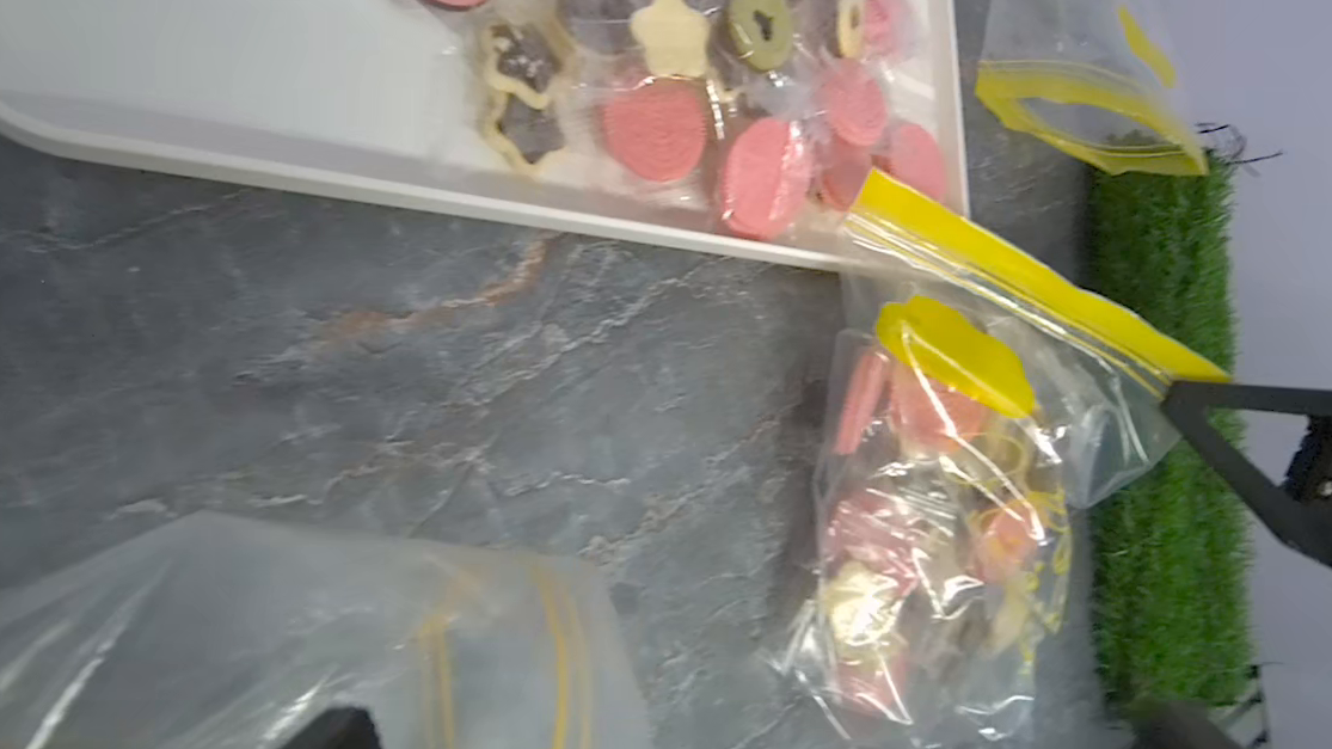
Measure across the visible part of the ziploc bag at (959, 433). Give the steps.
Physical size ≈ 19.3 cm
Opposite edges: (812, 695), (1051, 271)
Size in the image = √((1051 - 812)² + (695 - 271)²) = 487 px
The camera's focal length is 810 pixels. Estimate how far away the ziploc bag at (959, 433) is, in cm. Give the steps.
Distance from the camera = focal length · physical size / size in the image = 810 · 19.3 / 487 = 32.1 cm
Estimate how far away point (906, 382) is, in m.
0.326
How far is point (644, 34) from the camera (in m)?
0.285
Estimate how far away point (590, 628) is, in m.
0.276
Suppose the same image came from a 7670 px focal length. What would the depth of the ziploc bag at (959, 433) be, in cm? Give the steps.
Distance from the camera = focal length · physical size / size in the image = 7670 · 19.3 / 487 = 304.0 cm
